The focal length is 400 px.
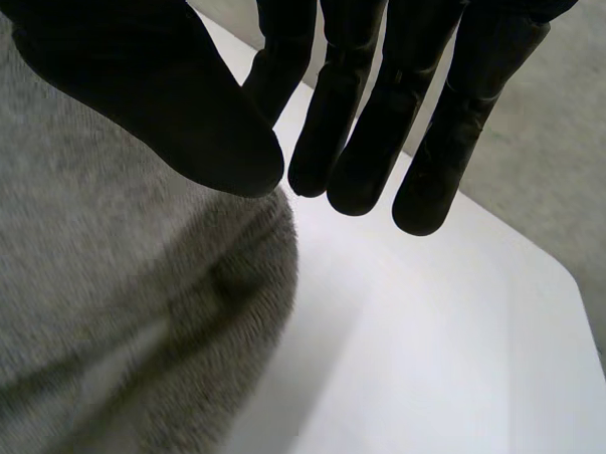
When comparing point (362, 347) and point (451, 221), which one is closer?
point (362, 347)

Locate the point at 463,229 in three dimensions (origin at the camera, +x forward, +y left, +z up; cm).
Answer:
(57.2, -23.1, -0.4)

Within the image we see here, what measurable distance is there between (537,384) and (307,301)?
24.6 cm

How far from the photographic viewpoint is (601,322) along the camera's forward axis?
68.5cm

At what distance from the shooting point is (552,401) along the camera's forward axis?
1.214 feet

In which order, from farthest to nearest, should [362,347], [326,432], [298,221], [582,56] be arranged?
[582,56], [298,221], [362,347], [326,432]

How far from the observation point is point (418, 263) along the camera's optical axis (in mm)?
433

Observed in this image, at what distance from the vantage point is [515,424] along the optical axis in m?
0.323

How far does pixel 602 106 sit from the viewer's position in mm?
570

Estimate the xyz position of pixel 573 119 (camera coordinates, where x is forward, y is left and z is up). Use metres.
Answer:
(0.590, -0.402, 0.161)

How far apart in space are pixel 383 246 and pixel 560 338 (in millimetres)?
246

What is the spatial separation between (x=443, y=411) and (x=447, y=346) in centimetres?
6.9

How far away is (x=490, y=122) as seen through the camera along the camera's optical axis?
63.7 centimetres

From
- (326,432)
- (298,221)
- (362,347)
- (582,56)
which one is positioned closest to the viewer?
(326,432)

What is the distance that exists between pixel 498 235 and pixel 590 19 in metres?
0.318

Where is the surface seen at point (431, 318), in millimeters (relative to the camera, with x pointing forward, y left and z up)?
(369, -119, -85)

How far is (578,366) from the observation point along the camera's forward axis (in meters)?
0.443

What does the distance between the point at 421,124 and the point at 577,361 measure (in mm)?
414

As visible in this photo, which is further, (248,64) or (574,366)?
(248,64)

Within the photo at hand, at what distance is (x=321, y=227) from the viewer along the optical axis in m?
0.398

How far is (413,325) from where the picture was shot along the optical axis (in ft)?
1.147

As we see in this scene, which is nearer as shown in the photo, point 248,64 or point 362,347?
point 362,347
